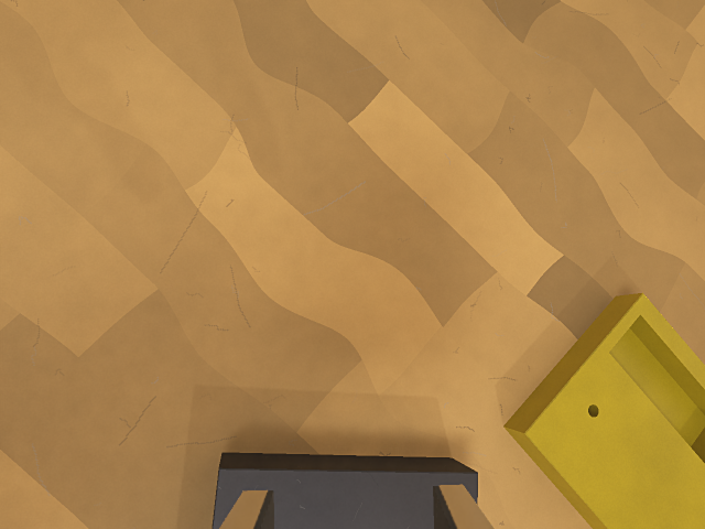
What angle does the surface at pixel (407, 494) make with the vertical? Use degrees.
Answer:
90
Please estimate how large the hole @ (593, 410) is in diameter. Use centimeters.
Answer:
0.6
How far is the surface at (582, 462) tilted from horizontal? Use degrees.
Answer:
0
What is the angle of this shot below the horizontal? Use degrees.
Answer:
74
